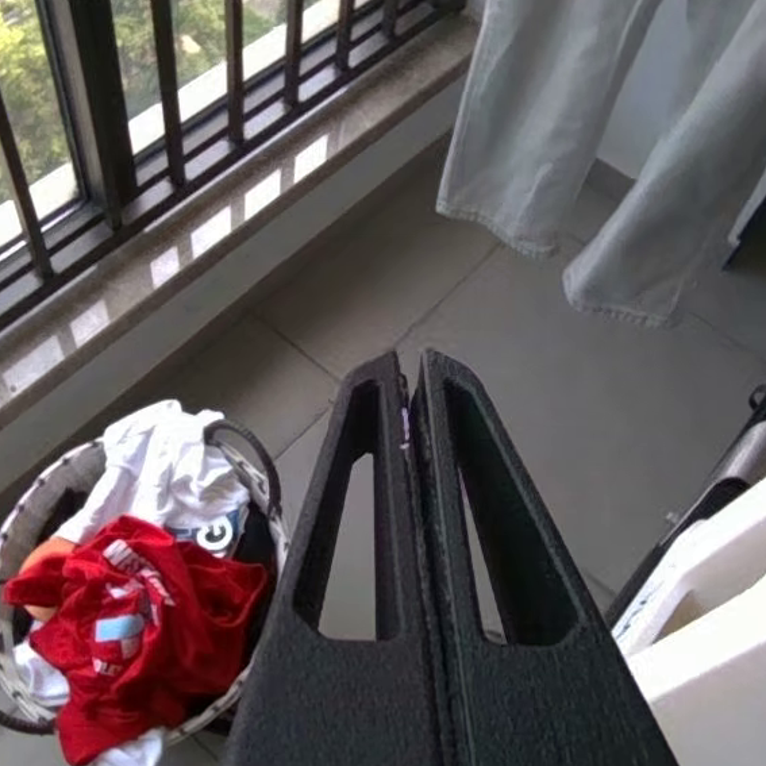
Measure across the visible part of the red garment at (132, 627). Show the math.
Real span ≈ 26.3 cm
Opposite edges: (51, 662), (265, 571)
Span in the image = √((265 − 51)² + (662 − 571)²) = 233 px
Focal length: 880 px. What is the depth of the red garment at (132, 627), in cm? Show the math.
Depth = focal length × real span / span in the image = 880 × 26.3 / 233 = 99.3 cm
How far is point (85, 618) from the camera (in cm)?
94.7
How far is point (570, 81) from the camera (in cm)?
101.2
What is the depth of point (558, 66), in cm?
101.7
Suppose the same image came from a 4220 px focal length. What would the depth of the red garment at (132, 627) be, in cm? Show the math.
Depth = focal length × real span / span in the image = 4220 × 26.3 / 233 = 476.3 cm
